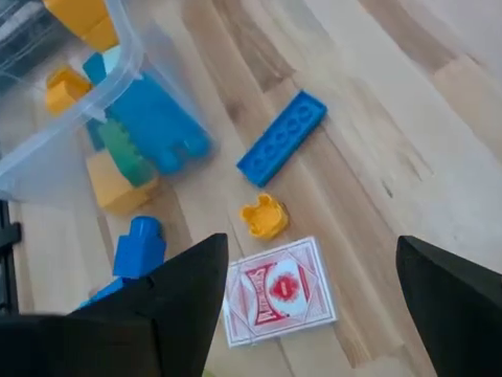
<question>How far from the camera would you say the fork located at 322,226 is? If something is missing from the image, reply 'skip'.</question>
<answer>skip</answer>
